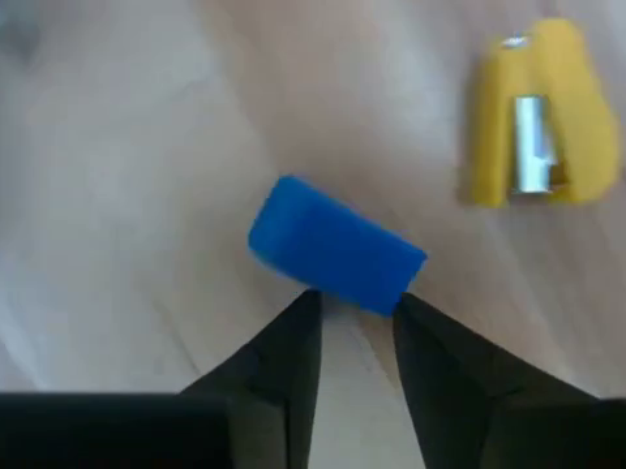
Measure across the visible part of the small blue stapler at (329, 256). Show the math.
Real span ≈ 1.8 cm
Edge pixels: (312, 287), (355, 212)
Apparent span = sqrt((355 - 312)^2 + (287 - 212)^2) = 86 px
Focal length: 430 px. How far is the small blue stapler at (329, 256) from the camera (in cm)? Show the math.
Distance from the camera = focal length * real span / apparent span = 430 * 1.8 / 86 = 9.0 cm
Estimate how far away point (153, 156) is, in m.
0.106
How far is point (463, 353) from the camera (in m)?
0.072
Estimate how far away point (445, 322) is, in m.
0.087
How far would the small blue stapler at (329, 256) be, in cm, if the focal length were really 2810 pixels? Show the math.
Distance from the camera = focal length * real span / apparent span = 2810 * 1.8 / 86 = 58.8 cm
